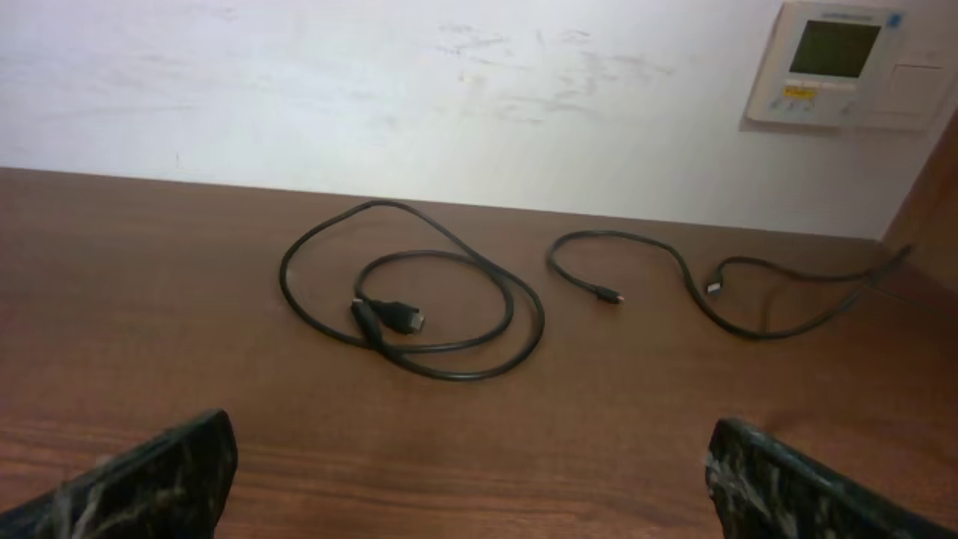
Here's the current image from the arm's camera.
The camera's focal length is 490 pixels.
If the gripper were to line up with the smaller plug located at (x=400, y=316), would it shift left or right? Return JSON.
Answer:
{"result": "left"}
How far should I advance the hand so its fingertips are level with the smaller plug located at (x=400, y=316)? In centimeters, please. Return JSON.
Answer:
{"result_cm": 26.7}
